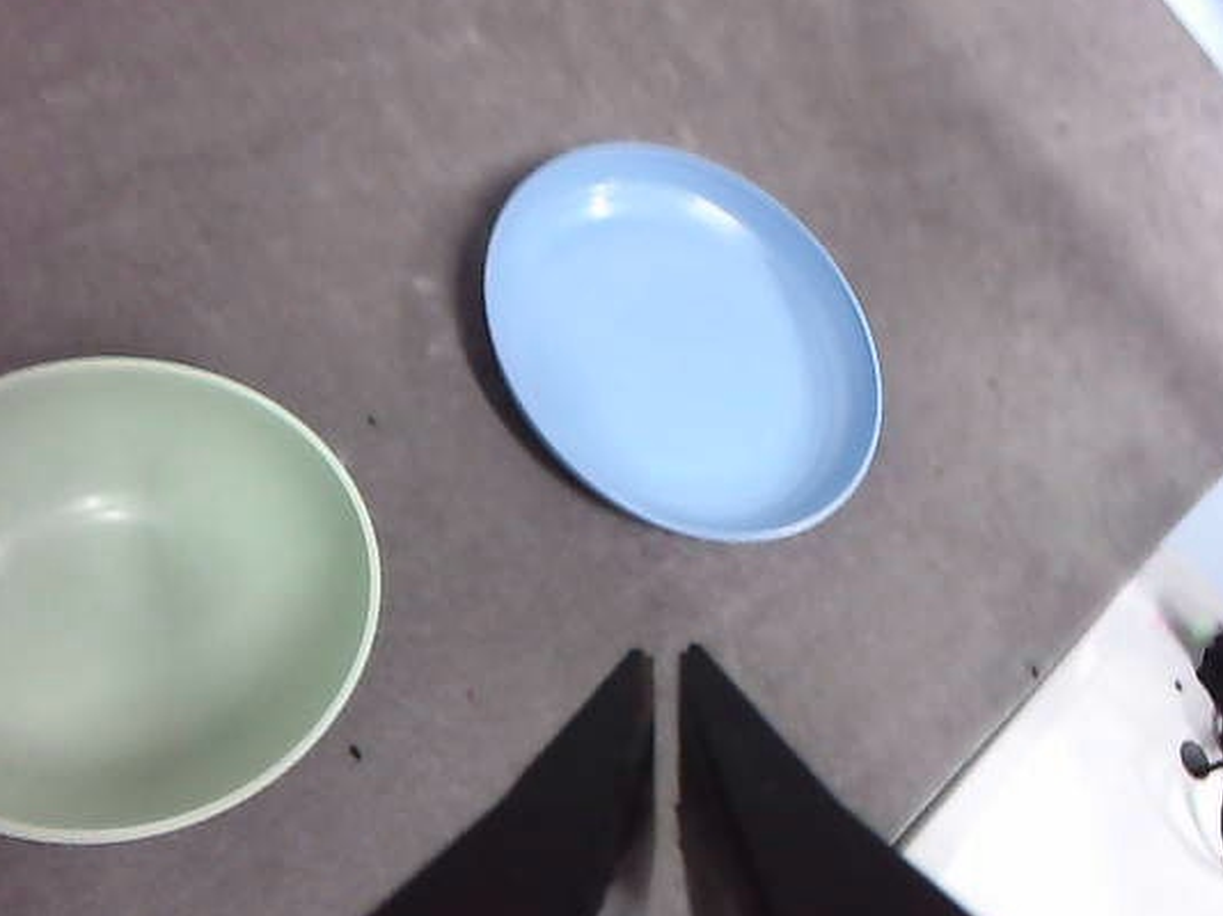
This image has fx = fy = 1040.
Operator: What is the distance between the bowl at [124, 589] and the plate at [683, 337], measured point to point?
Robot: ~25.4 centimetres
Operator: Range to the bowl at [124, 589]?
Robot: ~33.9 centimetres
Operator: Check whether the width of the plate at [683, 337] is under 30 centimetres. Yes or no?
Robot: yes
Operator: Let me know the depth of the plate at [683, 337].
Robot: ~48.6 centimetres
